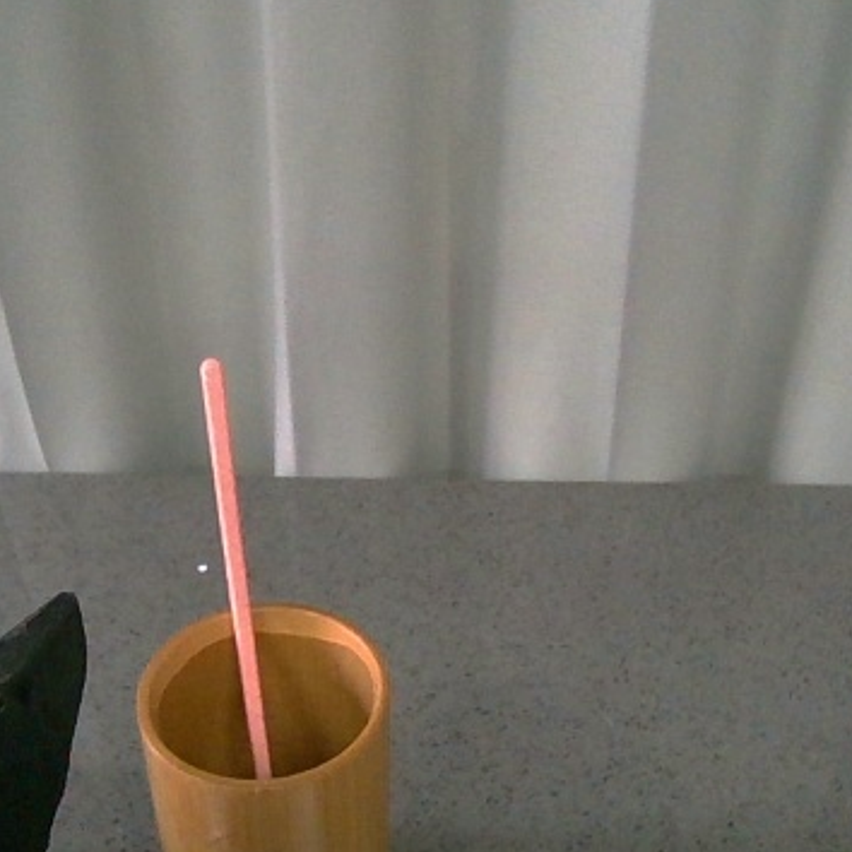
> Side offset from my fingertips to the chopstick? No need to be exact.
For the chopstick: 6 centimetres to the left.
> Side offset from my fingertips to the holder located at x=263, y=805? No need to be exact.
For the holder: 4 centimetres to the left.
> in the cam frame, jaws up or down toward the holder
Shift down.
